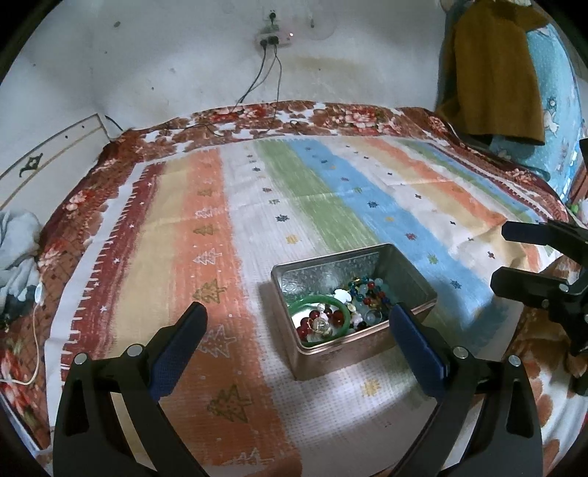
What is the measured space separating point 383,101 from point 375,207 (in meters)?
1.141

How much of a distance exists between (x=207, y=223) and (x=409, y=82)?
1.530 m

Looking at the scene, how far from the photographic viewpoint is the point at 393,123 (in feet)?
3.336

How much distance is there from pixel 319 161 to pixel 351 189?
167 millimetres

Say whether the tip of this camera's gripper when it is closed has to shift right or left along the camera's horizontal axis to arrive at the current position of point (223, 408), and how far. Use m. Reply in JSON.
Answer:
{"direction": "left", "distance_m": 0.068}

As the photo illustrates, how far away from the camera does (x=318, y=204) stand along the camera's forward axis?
1.422 feet

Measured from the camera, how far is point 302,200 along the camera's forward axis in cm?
44.2

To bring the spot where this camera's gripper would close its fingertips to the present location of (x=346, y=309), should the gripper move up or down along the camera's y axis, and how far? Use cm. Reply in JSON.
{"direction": "down", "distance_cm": 3.6}

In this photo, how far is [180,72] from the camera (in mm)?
774

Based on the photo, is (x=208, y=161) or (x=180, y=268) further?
(x=208, y=161)

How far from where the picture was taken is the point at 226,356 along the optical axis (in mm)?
198

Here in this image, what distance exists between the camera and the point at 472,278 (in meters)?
0.280

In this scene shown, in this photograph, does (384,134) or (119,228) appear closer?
(119,228)

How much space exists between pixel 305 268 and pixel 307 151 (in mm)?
542

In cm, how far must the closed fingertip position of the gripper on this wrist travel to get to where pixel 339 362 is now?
9.3

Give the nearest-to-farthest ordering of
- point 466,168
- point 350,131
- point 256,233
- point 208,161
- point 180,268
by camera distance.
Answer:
point 180,268 < point 256,233 < point 208,161 < point 466,168 < point 350,131

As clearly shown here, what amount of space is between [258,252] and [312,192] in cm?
20.8

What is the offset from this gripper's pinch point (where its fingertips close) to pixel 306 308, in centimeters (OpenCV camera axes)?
(1.0, 4.0, 12.0)

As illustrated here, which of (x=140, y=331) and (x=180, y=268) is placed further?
(x=180, y=268)

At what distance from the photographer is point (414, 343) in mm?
80

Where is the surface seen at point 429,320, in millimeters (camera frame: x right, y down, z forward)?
(163, 97, 234)

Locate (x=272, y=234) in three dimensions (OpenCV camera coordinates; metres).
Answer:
(-0.040, -0.013, 0.358)

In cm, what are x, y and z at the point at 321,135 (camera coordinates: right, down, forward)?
(9.4, -42.7, 82.5)

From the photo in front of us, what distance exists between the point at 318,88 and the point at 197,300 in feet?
4.013

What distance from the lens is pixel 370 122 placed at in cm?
98.8

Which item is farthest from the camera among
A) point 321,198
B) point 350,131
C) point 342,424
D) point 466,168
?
point 350,131

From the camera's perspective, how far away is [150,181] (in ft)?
1.694
